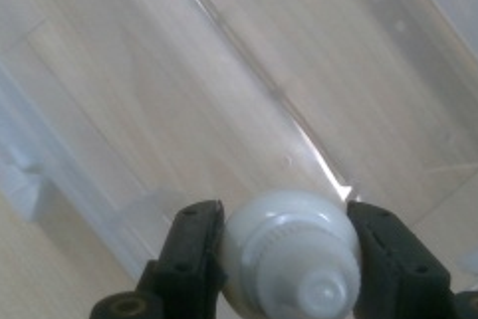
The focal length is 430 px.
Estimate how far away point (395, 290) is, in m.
0.074
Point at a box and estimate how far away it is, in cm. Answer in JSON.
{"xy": [441, 94], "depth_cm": 24.2}
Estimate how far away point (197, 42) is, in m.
0.236
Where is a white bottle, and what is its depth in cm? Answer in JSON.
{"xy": [290, 240], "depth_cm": 7.9}
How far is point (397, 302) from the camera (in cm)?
7.4
